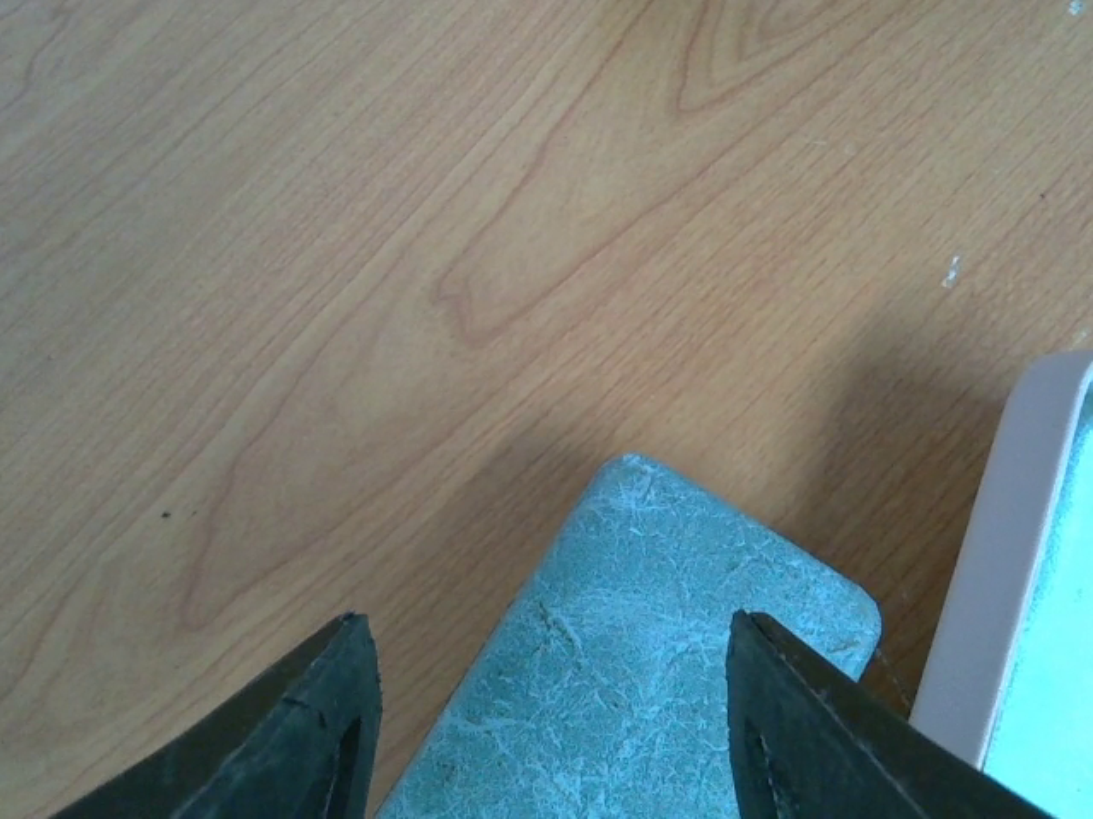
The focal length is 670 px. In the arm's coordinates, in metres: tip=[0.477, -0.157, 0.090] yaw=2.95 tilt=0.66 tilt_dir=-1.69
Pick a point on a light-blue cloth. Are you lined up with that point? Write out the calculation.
Light-blue cloth: at (590, 708)
Going straight down, the gripper lands at: (563, 629)
Offset right in the image ≈ 0.005 m
Offset up in the image ≈ -0.016 m
Image right, in the arm's axes = (cos(yaw), sin(yaw)) = (cos(2.95), sin(2.95)) = (-0.982, 0.190)
Image up, in the arm's axes = (-sin(yaw), cos(yaw)) = (-0.190, -0.982)
Move = offset right × image right + offset up × image up = 0.005 × (-0.982, 0.190) + (-0.016) × (-0.190, -0.982) = (-0.002, 0.017) m
Goal = tip + move = (0.477, -0.157) + (-0.002, 0.017) = (0.475, -0.140) m
Length of the move = √((-0.002)² + 0.017²) = 0.017 m
Lined up (within 0.02 m)? 0.017 < 0.02, so yes
